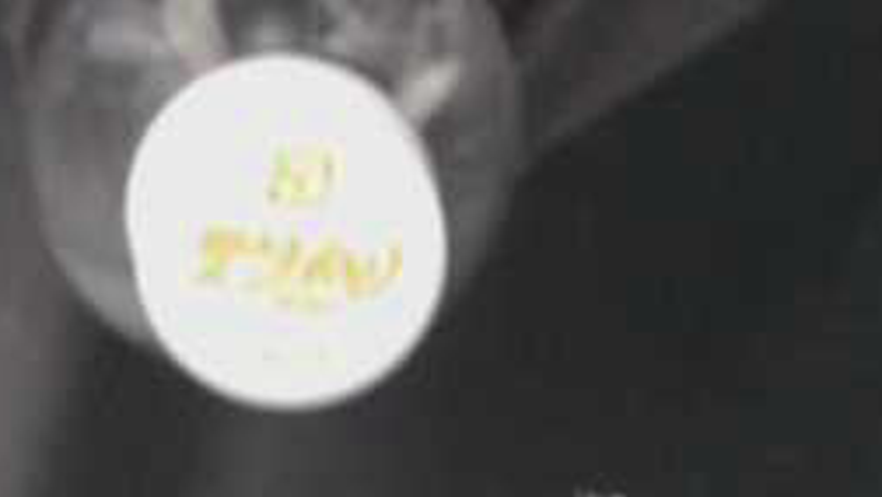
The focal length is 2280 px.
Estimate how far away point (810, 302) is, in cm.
42.7
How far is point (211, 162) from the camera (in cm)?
22.2
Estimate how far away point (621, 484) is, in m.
0.44
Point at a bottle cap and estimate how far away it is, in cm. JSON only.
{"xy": [285, 232], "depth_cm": 22.3}
